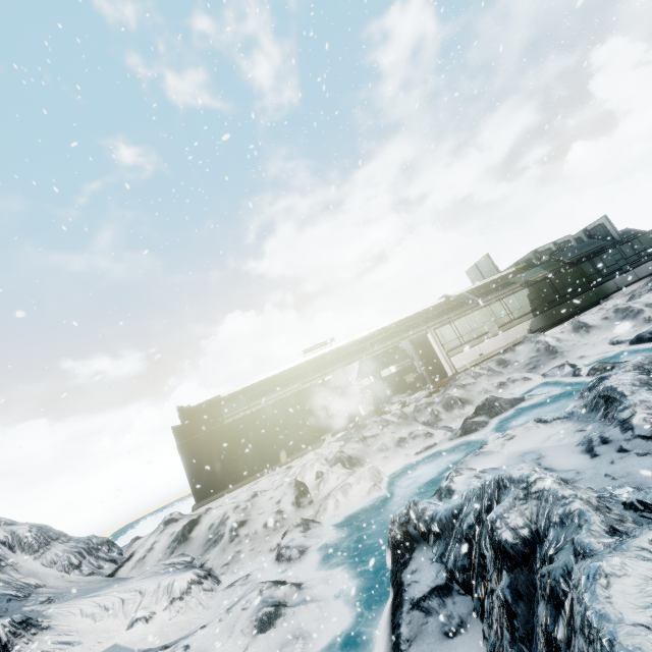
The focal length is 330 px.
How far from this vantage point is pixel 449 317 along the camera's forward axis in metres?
19.1

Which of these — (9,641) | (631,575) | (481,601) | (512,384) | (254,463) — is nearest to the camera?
(631,575)

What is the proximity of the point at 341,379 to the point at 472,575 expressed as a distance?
42.5 ft

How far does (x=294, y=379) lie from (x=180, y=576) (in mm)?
14872

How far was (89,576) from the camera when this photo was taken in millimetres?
9406

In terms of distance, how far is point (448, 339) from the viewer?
18188 millimetres

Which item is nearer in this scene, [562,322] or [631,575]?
[631,575]

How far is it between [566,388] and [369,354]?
9.11 meters

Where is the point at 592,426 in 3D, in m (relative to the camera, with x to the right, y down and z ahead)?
(5.18, 1.95, 6.34)

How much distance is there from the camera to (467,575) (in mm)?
3758

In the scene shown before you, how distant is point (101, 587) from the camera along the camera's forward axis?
8.69 metres

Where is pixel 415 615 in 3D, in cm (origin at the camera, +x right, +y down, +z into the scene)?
(100, 324, 364)

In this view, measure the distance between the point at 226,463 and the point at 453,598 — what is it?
13.4 m

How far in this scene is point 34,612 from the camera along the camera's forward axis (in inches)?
280

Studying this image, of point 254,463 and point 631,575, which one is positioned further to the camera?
point 254,463

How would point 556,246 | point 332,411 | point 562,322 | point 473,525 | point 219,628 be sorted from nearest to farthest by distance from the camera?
point 473,525 → point 219,628 → point 332,411 → point 562,322 → point 556,246

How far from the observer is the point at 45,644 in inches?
246

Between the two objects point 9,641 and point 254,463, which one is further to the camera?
point 254,463

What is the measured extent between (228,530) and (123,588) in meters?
2.55

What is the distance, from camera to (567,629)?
7.34 feet

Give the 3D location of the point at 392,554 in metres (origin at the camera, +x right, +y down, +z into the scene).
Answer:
(0.96, 3.29, 4.68)

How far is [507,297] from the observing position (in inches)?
763

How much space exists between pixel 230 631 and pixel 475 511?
4.26m
